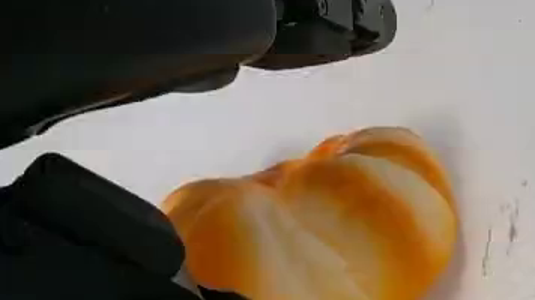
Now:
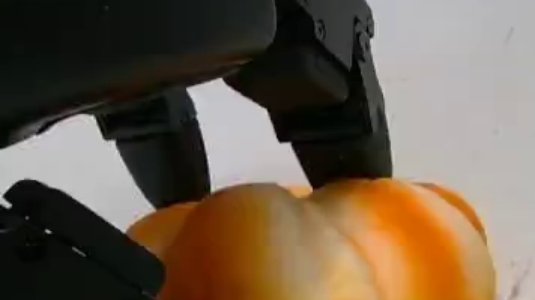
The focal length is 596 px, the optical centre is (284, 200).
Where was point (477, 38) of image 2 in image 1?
[403, 9]
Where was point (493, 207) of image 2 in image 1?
[467, 162]
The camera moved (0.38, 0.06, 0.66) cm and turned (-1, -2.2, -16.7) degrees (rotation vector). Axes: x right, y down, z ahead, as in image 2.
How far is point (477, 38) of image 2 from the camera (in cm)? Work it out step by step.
Match in image 1: (403, 9)
Lens distortion: small
With the camera's turn undone = (403, 9) rotated by (1, 2.2, 16.7) degrees = (480, 42)
Parallax in y = 42 - 38 = 4 px, too small to triangulate
Depth ≈ 30.4 cm
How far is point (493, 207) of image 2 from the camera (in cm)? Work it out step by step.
Match in image 1: (467, 162)
Lens distortion: small
With the camera's turn undone = (467, 162) rotated by (1, 2.2, 16.7) degrees = (497, 209)
Parallax in x = 497 - 493 = 4 px, too small to triangulate
Depth ≈ 20.4 cm
